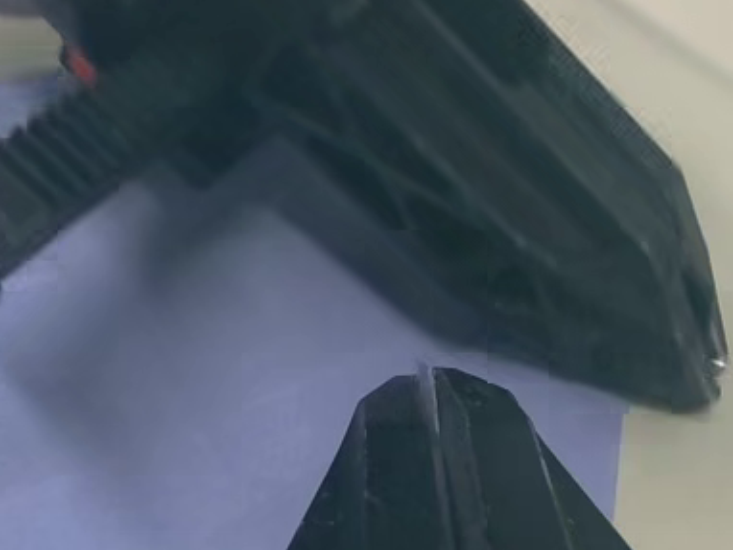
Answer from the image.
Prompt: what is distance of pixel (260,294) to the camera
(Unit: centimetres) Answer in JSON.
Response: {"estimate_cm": 11.3}

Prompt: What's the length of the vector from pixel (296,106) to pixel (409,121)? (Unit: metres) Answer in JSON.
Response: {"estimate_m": 0.016}

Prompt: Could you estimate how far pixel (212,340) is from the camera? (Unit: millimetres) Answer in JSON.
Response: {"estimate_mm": 107}

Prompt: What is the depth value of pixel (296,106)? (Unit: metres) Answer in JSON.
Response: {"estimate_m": 0.099}

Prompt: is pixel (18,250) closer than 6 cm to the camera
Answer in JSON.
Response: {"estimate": false}

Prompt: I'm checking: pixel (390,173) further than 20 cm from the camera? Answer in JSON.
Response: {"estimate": false}

